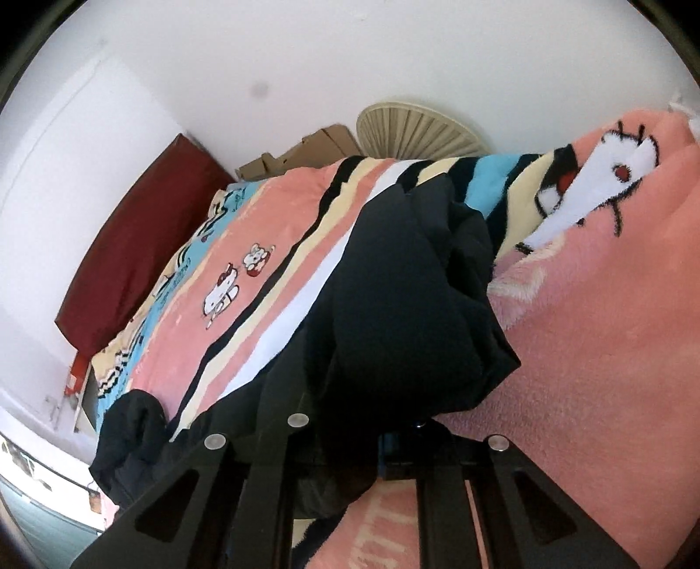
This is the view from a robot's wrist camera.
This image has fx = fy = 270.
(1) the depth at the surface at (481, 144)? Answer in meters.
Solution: Close to 0.324 meters.
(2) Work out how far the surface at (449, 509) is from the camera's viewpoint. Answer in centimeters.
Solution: Its depth is about 4.4 centimeters.
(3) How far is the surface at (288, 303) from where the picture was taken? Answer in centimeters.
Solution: 38.8 centimeters.
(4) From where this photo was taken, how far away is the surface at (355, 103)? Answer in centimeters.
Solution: Somewhere near 43.3 centimeters.
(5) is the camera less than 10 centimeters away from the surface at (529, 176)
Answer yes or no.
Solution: no
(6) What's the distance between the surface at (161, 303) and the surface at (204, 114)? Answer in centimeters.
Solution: 83.6 centimeters or so.
